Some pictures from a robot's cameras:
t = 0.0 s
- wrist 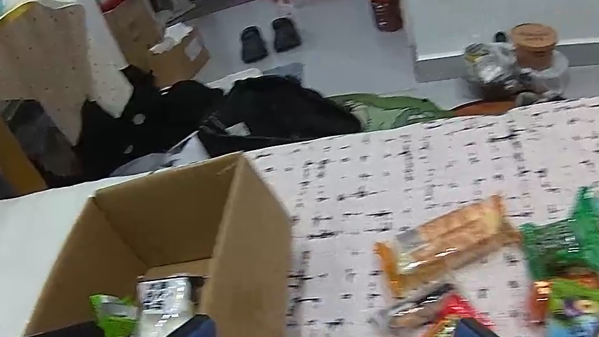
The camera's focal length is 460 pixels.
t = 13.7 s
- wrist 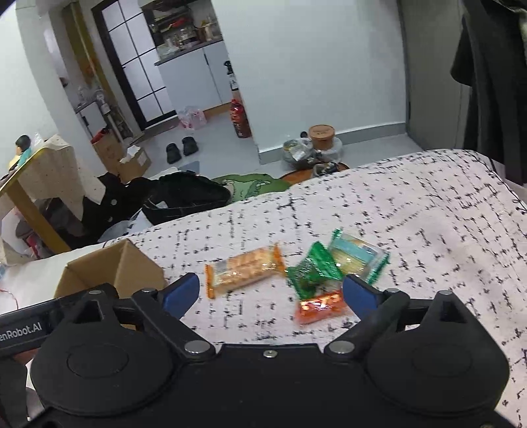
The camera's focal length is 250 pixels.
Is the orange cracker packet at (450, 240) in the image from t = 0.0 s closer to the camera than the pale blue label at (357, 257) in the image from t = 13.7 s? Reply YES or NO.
NO

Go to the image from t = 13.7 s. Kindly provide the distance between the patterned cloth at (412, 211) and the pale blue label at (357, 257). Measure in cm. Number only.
10.3

